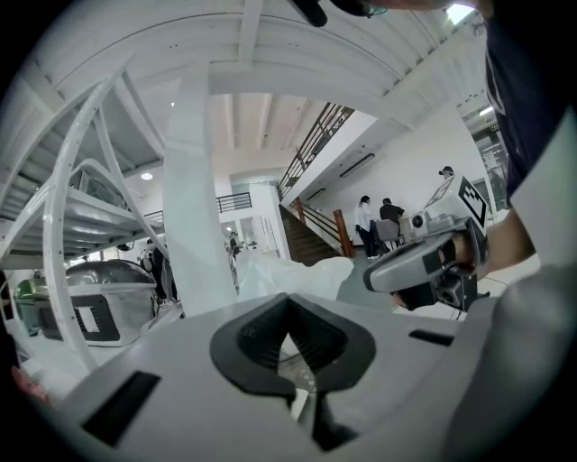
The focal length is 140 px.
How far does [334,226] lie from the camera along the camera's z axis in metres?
3.52

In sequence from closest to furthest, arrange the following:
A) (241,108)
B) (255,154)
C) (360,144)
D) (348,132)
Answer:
(348,132) → (360,144) → (241,108) → (255,154)

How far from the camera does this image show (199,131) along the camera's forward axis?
544mm

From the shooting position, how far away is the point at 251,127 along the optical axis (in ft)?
14.24

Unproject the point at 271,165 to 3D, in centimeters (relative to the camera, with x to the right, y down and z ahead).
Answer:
(-63.4, -273.3, 557.7)

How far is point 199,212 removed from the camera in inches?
20.53

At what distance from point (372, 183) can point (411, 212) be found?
1220 mm

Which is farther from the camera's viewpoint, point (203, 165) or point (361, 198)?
point (361, 198)

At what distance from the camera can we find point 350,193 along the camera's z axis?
3.85 metres

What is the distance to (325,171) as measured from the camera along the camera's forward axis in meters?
3.32

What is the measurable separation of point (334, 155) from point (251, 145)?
416.0 cm

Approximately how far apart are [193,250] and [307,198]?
474.7 cm

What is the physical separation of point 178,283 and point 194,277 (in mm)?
77

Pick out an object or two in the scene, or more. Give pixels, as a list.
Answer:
- white bag (291,274)

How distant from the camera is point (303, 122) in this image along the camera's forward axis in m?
4.25

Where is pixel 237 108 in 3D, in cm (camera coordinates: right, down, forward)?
(-157.0, -385.5, 338.9)

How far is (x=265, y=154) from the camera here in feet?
17.94

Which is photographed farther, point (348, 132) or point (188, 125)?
point (348, 132)
